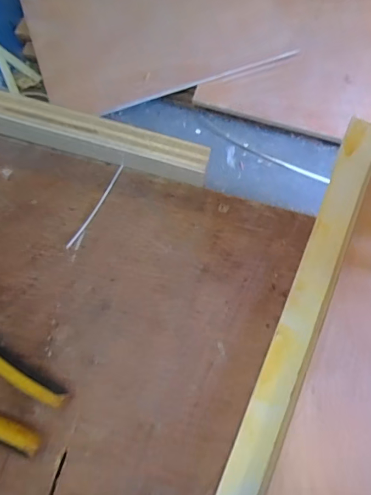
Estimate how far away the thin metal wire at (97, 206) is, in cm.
31.8
